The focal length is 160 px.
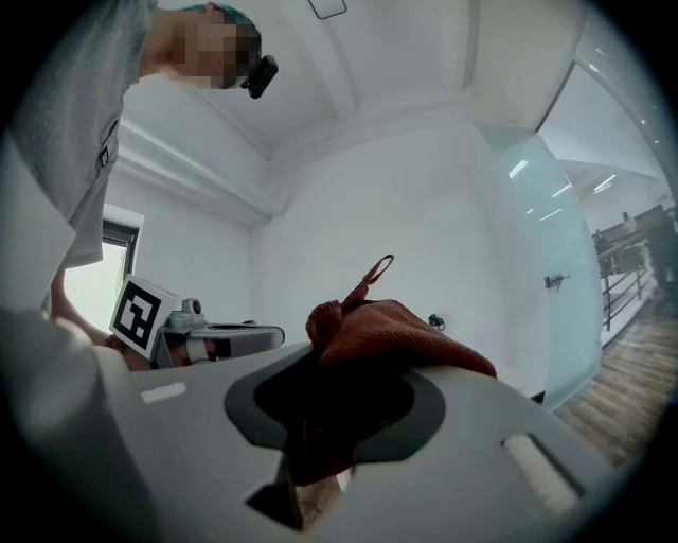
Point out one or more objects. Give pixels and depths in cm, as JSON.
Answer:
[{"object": "rust-red cloth", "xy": [391, 330], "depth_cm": 7.8}]

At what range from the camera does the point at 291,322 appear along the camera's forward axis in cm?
133.0

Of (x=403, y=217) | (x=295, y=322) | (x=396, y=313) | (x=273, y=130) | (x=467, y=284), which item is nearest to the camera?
(x=396, y=313)

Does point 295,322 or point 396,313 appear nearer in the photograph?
point 396,313

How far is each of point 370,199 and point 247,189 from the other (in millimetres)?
1052

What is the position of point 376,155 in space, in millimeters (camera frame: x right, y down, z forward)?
(342, -1023, 1275)

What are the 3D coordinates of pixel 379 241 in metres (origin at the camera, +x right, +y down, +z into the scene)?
(0.302, -0.192, 1.167)

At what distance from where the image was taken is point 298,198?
1.501 meters

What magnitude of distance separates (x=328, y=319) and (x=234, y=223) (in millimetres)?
1901

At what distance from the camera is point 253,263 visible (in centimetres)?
159.5

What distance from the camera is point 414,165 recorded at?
1141 millimetres

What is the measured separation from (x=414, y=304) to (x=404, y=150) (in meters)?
1.321

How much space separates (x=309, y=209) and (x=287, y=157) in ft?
3.100

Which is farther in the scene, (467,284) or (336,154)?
(336,154)

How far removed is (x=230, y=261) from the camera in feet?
4.730

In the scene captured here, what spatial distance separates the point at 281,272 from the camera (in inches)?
56.79

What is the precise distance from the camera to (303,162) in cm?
157.5

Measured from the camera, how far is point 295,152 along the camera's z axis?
1.673 m
